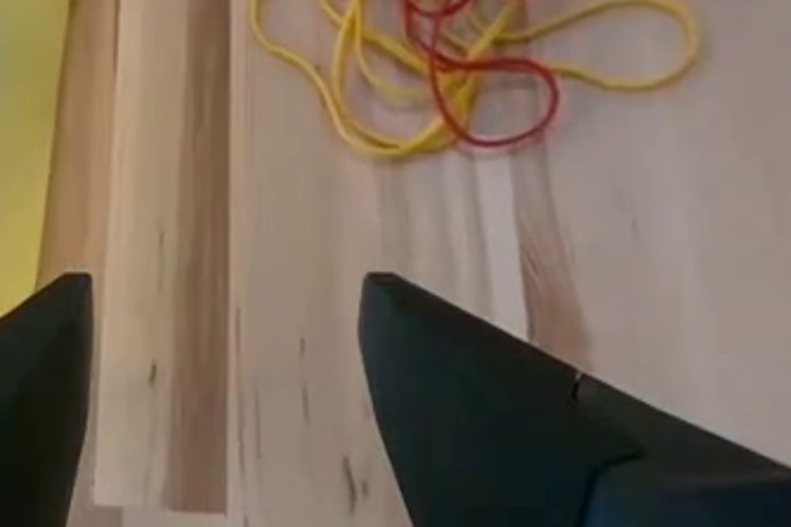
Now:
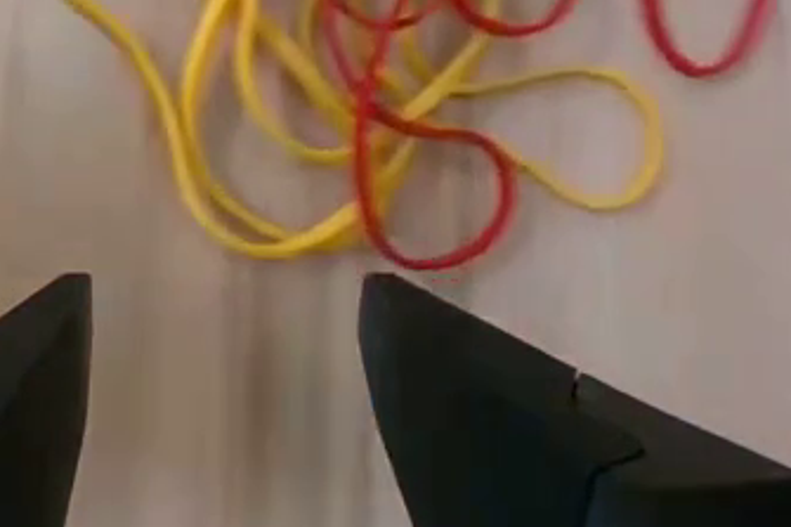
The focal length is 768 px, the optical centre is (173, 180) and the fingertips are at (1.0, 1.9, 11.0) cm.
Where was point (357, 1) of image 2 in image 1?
[428, 4]
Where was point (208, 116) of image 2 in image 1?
[350, 91]
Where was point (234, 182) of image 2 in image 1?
[368, 121]
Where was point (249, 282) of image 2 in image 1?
[385, 173]
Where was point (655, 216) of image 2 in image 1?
[704, 86]
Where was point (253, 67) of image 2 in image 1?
[371, 58]
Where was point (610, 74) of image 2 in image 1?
out of view
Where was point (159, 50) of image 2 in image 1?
[319, 64]
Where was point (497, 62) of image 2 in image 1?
[538, 13]
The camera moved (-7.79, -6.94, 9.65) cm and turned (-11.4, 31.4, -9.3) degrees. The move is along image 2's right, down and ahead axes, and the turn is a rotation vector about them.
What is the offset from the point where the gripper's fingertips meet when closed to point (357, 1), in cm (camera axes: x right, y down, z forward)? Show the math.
In image 1: (428, 4)
Lens distortion: small
With the camera's turn undone = (428, 4) rotated by (11.4, -31.4, 9.3) degrees = (37, -149)
Shift in x = 37 - 357 = -320 px
Pixels from centre = 37 - 173 = -136 px
Depth = (focal length * move right - pixels from centre * move ahead) / shift = (768 * (-7.79) - (-136) * 9.65) / (-320) = (-5982.72 - (-1312.4)) / (-320) = -4670.32 / (-320) = 14.6 cm
Right of the camera = (x - centre x) * depth / focal length = (357 - 173) * 14.6 / 768 = 3.5 cm
Down from the camera = (y - centre y) * depth / focal length = (1 - 180) * 14.6 / 768 = -3.4 cm
Offset = (right, down, depth) - fingertips = (3.5, -3.4, 14.6) - (1.0, 1.9, 11.0) = (2.5, -5.3, 3.6) cm
If I closed now, would that point be between the fingertips? no
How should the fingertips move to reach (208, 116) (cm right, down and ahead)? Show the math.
In image 1: (350, 91)
Lens distortion: small
With the camera's turn undone = (350, 91) rotated by (11.4, -31.4, 9.3) degrees = (-57, -81)
Shift in x = -57 - 208 = -265 px
Pixels from centre = -57 - 173 = -230 px
Depth = (focal length * move right - pixels from centre * move ahead) / shift = (768 * (-7.79) - (-230) * 9.65) / (-265) = (-5982.72 - (-2219.5)) / (-265) = -3763.22 / (-265) = 14.2 cm
Right of the camera = (x - centre x) * depth / focal length = (208 - 173) * 14.2 / 768 = 0.6 cm
Down from the camera = (y - centre y) * depth / focal length = (116 - 180) * 14.2 / 768 = -1.2 cm
Offset = (right, down, depth) - fingertips = (0.6, -1.2, 14.2) - (1.0, 1.9, 11.0) = (-0.4, -3.1, 3.2) cm
If I closed now, would that point be between the fingertips? no
